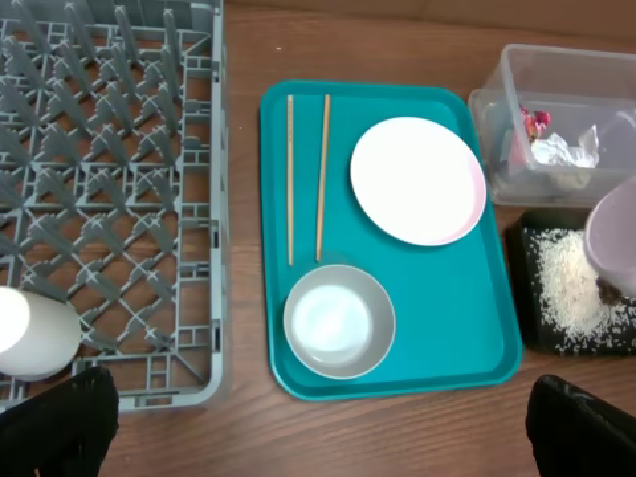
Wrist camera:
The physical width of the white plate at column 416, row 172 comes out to 0.184 m.
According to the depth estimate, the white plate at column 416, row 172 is 0.582 m from the camera.
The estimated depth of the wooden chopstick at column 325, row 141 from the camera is 0.574 m.
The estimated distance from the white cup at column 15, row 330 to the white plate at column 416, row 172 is 0.471 m.
